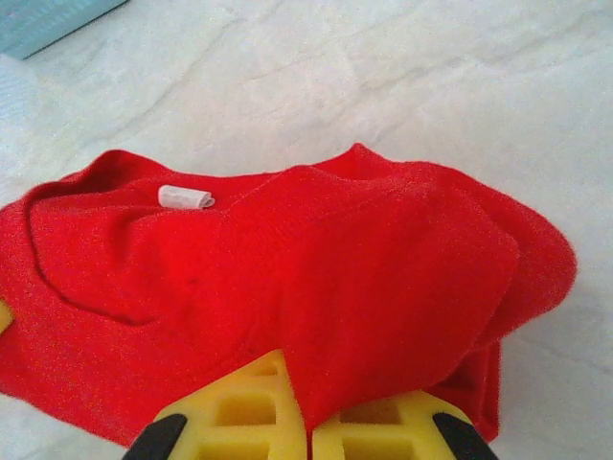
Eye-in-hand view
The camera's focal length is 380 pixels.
Which sits in front relative to the camera, pixel [525, 327] or pixel [242, 403]?
Pixel [242, 403]
Compare pixel [85, 446] with pixel [235, 303]: which one is closer to the camera?
Pixel [235, 303]
Figure out whether pixel [585, 243] or pixel [229, 93] is nearer the camera.
Pixel [585, 243]
What is the distance between the camera and pixel [102, 172]? (in cm)
20.8 cm
How far is pixel [229, 93] located from pixel [235, 303]? (in cm)
22.1 cm
what's the real distance pixel [525, 327] to pixel [242, 403]
(in cm)
13.2 cm
